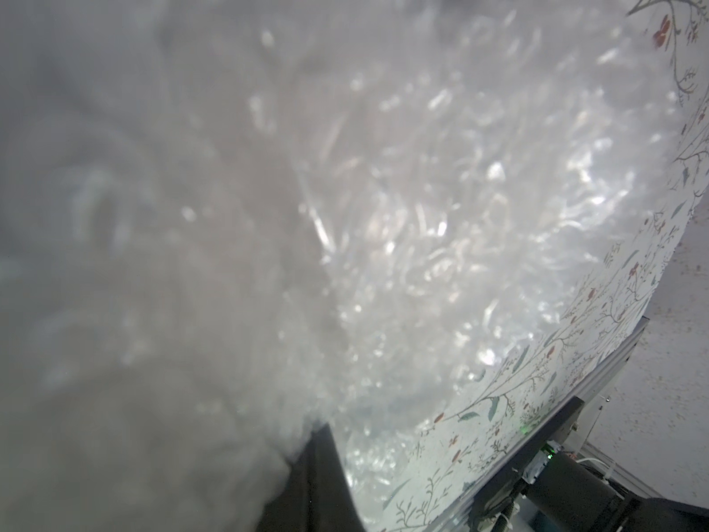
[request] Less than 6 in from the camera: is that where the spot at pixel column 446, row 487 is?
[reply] no
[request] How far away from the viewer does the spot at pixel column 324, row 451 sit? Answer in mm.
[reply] 75 mm
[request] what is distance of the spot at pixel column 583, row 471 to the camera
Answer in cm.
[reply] 34.5 cm
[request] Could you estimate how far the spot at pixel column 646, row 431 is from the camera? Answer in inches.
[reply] 22.4 in
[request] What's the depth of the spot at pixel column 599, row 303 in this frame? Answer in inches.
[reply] 11.5 in
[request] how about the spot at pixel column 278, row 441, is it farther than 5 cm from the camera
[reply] yes
